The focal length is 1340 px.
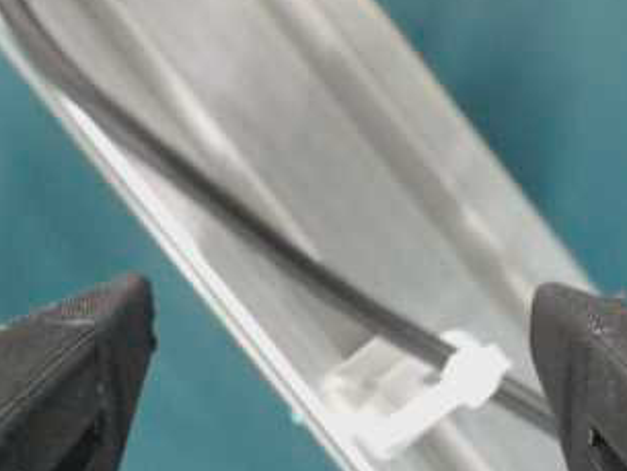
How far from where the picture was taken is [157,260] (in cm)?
28.0

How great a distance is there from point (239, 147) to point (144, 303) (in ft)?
0.358

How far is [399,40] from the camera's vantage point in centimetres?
26.5

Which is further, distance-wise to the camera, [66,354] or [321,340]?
[321,340]

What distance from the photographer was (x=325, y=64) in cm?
26.3

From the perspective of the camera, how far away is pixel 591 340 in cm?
13.0

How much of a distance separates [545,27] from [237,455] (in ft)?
0.380

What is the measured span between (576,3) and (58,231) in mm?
125

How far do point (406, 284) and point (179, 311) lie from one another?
50mm

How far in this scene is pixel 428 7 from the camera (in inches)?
11.62

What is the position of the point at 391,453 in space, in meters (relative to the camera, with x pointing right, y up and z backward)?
(0.015, -0.042, -0.257)

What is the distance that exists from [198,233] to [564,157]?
0.090 m

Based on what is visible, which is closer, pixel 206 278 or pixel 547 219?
pixel 206 278

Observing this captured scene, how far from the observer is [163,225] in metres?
0.256

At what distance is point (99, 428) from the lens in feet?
0.443

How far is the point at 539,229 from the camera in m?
0.266

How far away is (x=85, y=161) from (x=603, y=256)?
11.5cm

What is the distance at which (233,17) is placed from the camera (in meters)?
0.260

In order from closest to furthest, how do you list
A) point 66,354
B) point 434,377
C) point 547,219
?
point 66,354 → point 434,377 → point 547,219

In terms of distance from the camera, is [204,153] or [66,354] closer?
[66,354]

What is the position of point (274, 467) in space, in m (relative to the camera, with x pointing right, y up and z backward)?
(-0.008, -0.049, -0.284)

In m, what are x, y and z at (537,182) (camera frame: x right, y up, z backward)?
(0.049, 0.012, -0.298)

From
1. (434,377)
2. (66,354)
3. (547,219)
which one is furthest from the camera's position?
(547,219)
